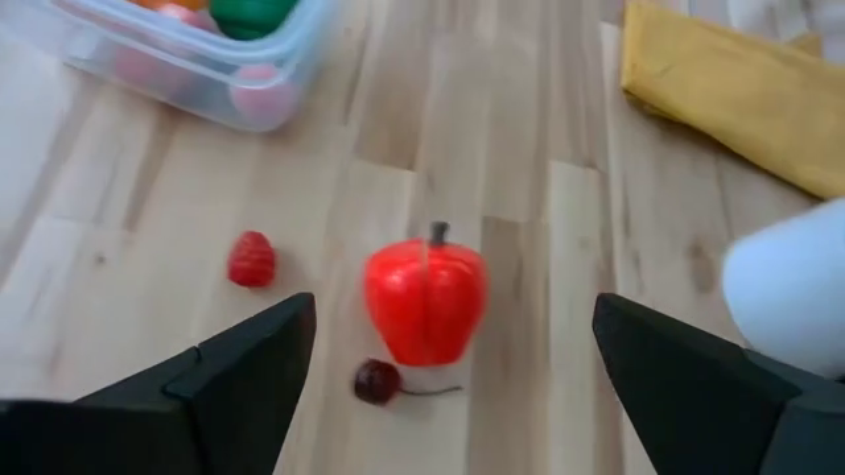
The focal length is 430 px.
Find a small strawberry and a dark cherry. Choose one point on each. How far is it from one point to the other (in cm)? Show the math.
Small strawberry: at (251, 256), depth ≈ 20.0 cm
Dark cherry: at (376, 375), depth ≈ 19.5 cm
Difference in the image plane ≈ 8.0 cm
Depth difference = 20.0 - 19.5 = 0.5 cm
Distance = √(difference in the image plane² + depth difference²) = √(8.0² + 0.5²) = 8.0 cm
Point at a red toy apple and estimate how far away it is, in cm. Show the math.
Location: (424, 275)
Edges: (403, 241), (460, 356)
Span in pixels = √((460 - 403)² + (356 - 241)²) = 128 px
Real span ≈ 5.8 cm
Depth = focal length · real span / span in pixels = 430 · 5.8 / 128 = 19.5 cm
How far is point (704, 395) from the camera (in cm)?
7.2
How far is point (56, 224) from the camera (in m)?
0.199
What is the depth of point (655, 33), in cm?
33.1
